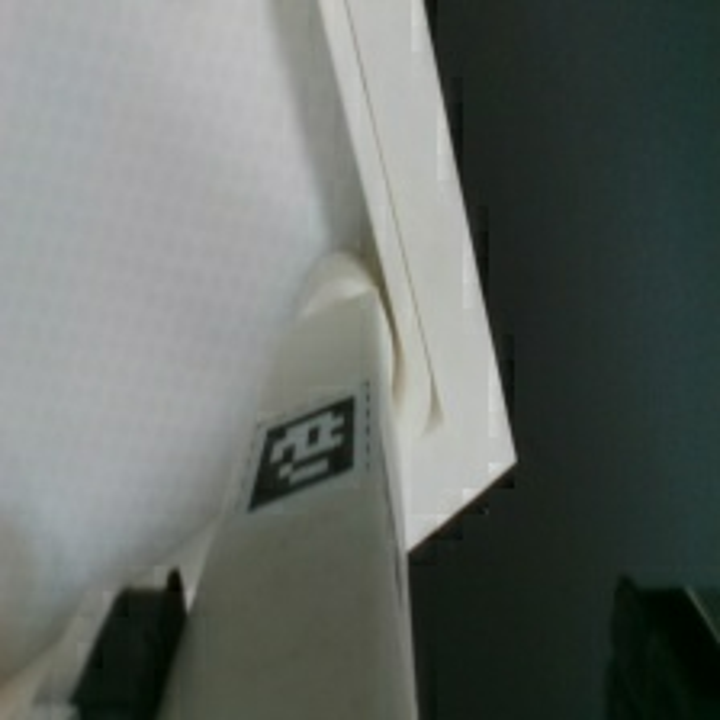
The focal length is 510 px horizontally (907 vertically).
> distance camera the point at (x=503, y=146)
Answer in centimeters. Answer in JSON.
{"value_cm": 18.7}
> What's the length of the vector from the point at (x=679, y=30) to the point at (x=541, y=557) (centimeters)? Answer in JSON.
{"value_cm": 12.7}
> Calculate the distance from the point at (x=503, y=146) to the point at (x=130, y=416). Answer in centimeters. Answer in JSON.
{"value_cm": 14.9}
